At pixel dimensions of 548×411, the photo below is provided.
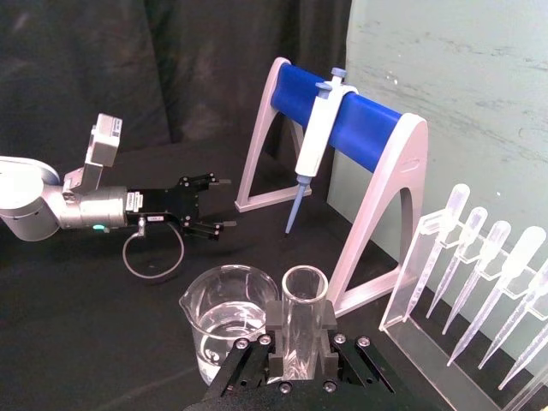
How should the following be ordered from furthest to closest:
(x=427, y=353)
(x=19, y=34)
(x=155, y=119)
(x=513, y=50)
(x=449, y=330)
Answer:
(x=155, y=119) → (x=19, y=34) → (x=513, y=50) → (x=449, y=330) → (x=427, y=353)

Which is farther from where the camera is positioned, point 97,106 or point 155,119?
point 155,119

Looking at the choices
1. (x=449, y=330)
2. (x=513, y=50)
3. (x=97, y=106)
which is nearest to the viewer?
(x=449, y=330)

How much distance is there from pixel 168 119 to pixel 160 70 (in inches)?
4.66

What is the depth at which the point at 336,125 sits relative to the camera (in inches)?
16.80

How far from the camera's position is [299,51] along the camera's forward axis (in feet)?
2.832

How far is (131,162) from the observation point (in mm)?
792

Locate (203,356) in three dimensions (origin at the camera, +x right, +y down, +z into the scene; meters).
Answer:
(-0.072, 0.154, 0.344)

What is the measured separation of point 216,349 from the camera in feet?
1.044

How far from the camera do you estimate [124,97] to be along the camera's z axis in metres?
0.767

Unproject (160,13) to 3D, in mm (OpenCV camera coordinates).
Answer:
(-238, -409, 707)

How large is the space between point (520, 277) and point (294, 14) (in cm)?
76.3

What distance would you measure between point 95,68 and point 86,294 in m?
0.495

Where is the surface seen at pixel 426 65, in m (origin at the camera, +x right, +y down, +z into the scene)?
(0.328, -0.300, 0.714)

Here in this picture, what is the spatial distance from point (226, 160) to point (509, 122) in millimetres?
582

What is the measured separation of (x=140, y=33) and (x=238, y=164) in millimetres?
346

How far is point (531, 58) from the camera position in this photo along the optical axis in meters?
0.552

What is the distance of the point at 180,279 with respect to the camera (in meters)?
0.506

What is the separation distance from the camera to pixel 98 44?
2.267ft

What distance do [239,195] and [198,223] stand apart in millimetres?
188

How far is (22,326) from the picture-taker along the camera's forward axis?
0.429 m

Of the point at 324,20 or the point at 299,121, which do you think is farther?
the point at 324,20

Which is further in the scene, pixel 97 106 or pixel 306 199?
pixel 97 106
